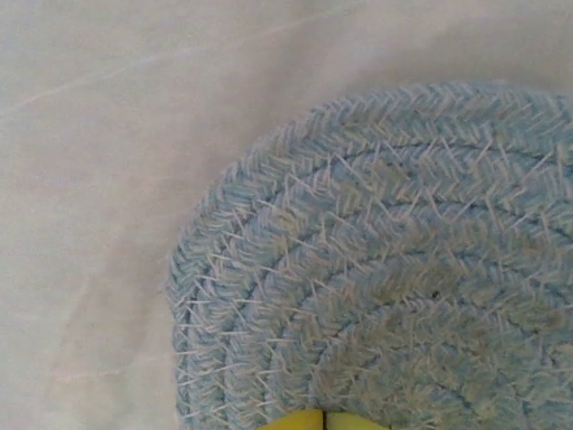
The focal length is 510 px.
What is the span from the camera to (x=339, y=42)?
81mm

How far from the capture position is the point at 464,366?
0.084 meters

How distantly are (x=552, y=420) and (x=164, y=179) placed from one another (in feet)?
0.262

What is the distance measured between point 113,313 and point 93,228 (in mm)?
18

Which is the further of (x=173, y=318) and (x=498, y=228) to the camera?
(x=173, y=318)

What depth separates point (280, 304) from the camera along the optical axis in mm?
89

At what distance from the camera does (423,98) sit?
0.077 m

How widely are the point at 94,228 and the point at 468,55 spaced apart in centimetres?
7.6

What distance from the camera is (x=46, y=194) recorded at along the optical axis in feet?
0.347

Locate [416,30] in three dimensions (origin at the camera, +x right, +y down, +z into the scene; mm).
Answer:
(19, -28, 77)

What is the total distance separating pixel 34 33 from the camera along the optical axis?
99 mm

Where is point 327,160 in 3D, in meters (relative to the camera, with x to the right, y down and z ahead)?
(0.007, -0.009, 0.082)

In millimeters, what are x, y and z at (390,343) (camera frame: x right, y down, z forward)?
(18, 22, 86)

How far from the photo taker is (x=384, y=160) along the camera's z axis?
0.079 m

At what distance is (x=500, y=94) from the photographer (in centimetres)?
7.4

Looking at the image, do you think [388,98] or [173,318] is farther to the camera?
[173,318]

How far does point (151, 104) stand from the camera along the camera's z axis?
94mm

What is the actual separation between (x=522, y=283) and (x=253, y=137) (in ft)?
0.164

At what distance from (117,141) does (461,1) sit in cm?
6.4

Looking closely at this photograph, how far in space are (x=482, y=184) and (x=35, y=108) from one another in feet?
0.274
